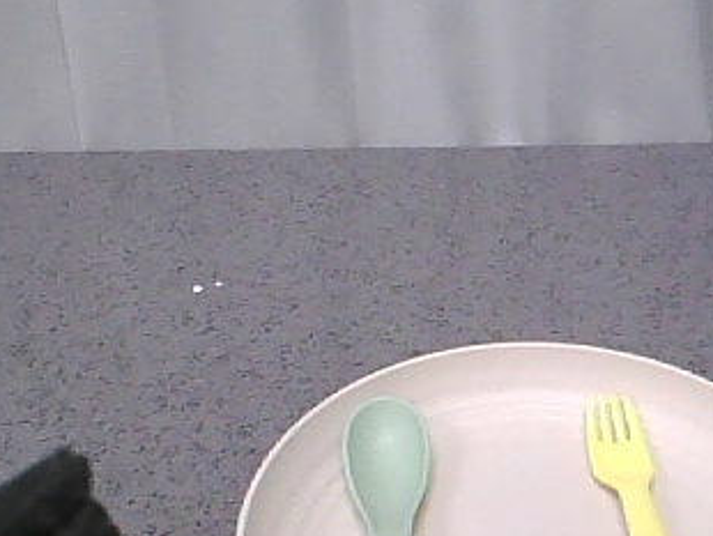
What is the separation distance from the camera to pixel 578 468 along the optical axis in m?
0.47

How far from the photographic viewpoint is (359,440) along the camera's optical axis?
466 millimetres

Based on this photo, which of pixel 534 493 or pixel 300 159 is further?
pixel 300 159

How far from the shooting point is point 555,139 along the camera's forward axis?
0.76m

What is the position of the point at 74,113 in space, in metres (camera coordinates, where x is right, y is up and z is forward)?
(-0.184, 0.101, 0.771)

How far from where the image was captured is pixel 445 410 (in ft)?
1.61

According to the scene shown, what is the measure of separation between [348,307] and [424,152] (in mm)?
198

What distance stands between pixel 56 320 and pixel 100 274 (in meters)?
0.05

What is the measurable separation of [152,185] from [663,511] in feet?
1.35

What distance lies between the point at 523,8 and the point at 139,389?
1.153ft

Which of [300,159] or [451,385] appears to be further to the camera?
[300,159]

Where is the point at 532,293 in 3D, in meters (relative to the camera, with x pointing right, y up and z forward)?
(0.094, -0.014, 0.600)

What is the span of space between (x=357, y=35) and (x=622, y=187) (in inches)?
7.71

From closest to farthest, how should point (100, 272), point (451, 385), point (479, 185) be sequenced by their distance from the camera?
point (451, 385) → point (100, 272) → point (479, 185)

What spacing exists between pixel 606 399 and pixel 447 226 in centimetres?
21.0

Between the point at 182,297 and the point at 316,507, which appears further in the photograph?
the point at 182,297

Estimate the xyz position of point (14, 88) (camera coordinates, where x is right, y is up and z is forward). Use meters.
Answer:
(-0.219, 0.116, 0.764)

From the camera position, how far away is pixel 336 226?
0.68 meters

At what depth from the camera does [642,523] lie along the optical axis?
424 millimetres

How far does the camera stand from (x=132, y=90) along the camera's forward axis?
0.76 m

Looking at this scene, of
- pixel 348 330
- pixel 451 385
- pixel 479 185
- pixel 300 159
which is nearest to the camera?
pixel 451 385

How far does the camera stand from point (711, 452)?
0.46 meters

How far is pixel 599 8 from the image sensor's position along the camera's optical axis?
71.4cm
